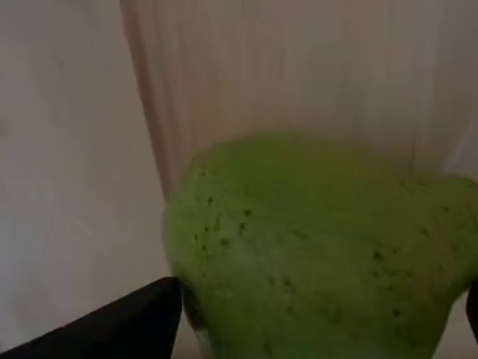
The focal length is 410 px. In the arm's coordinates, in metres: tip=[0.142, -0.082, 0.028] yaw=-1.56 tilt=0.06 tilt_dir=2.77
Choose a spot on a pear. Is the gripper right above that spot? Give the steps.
Pear: pixel (321, 276)
Spot straight below the gripper: (331, 300)
Error right in the picture ≈ -0.004 m
Error up in the picture ≈ 0.019 m
Picture right, in the arm's axes = (cos(yaw), sin(yaw)) = (cos(-1.56), sin(-1.56)) = (0.011, -1.000)
Picture up, in the arm's axes = (-sin(yaw), cos(yaw)) = (1.000, 0.011)
Move = error right × picture right + error up × picture up = -0.004 × (0.011, -1.000) + 0.019 × (1.000, 0.011) = (0.019, 0.004) m
Target = tip + move = (0.142, -0.082) + (0.019, 0.004) = (0.161, -0.078) m
Distance to move = √(0.019² + 0.004²) = 0.019 m
Lined up (within 0.02 m)? 0.019 < 0.02, so yes
